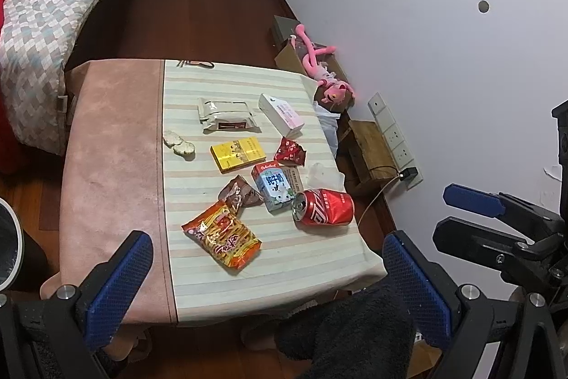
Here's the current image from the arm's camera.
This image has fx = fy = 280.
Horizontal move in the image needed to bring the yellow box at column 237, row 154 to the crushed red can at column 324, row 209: right.
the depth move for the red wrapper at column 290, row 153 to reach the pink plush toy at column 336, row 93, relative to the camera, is farther
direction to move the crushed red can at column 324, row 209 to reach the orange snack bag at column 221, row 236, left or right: left
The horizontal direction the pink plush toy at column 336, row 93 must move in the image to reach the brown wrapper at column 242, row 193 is left.
